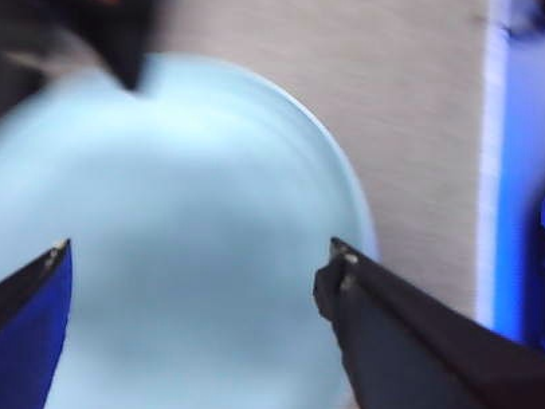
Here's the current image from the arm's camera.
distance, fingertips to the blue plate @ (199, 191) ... 15 cm
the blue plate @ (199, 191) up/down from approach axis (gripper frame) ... 5 cm down
